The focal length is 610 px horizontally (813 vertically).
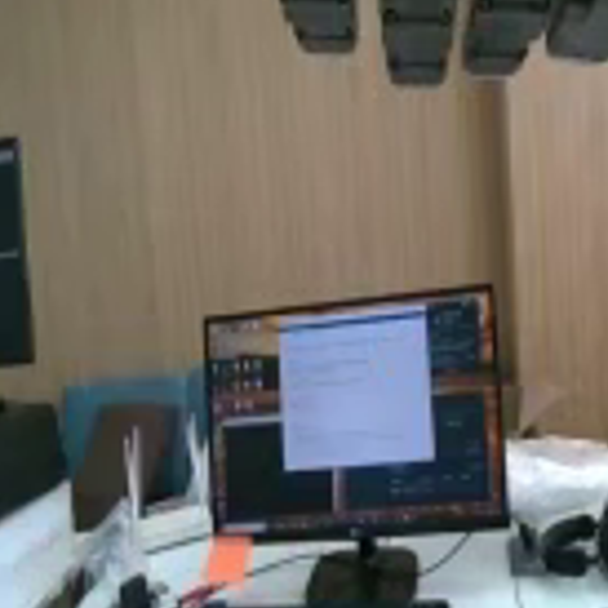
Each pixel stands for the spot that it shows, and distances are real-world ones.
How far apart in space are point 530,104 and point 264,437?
68.64 inches

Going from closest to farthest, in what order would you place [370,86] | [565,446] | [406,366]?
1. [406,366]
2. [565,446]
3. [370,86]

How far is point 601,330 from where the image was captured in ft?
7.736

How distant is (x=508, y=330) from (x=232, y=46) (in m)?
1.489

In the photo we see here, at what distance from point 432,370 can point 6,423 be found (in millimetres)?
834

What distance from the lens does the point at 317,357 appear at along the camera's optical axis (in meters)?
1.099

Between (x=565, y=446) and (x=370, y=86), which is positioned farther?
(x=370, y=86)

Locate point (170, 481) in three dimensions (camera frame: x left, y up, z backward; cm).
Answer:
(43.5, -44.3, -206.8)

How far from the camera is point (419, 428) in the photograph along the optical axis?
104.5 centimetres

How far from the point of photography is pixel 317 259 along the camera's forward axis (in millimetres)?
2675

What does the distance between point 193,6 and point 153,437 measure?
1420 millimetres

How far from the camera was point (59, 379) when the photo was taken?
9.270 feet

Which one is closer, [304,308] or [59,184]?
[304,308]

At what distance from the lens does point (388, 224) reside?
8.615 ft

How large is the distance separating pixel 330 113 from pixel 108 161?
978mm

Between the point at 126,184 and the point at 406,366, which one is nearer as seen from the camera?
the point at 406,366

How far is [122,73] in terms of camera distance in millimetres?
2726

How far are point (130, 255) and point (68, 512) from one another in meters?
1.482

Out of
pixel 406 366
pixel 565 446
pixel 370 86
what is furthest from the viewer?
pixel 370 86

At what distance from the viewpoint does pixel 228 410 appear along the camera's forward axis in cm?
114.0

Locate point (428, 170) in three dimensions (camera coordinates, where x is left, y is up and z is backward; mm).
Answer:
(-537, 433, -2589)

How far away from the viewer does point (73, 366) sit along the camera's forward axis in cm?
281.8

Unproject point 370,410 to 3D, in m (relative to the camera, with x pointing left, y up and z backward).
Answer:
(-0.119, -0.142, -1.069)
